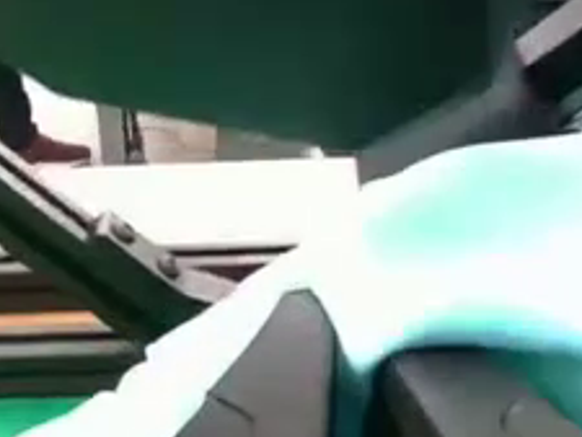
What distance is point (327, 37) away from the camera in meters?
0.065

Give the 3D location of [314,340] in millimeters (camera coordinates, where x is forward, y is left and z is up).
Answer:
(88, -2, -13)

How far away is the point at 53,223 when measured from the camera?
0.900 feet

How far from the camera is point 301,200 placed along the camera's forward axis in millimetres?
419

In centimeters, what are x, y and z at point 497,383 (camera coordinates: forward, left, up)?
(7.9, -1.9, -1.5)

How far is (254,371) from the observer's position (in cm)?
8.1

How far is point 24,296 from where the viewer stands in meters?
0.322

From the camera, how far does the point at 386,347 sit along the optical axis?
89 mm

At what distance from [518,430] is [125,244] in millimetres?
226

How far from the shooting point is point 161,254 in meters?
0.293

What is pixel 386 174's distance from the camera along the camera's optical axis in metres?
0.163

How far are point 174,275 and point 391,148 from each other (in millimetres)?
140

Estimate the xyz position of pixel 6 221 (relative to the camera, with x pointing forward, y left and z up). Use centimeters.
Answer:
(27.1, 9.4, -0.1)

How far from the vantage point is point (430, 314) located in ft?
0.290
